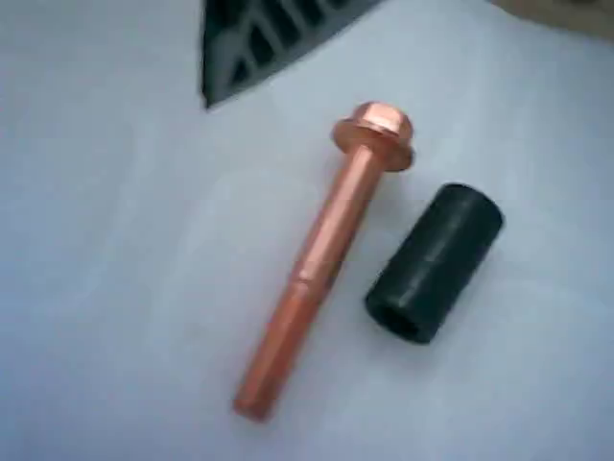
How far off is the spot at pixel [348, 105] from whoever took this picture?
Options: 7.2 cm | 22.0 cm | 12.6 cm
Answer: 22.0 cm
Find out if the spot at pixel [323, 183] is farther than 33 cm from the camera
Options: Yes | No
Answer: No
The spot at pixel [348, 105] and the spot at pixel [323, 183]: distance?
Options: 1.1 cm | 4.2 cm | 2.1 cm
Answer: 4.2 cm
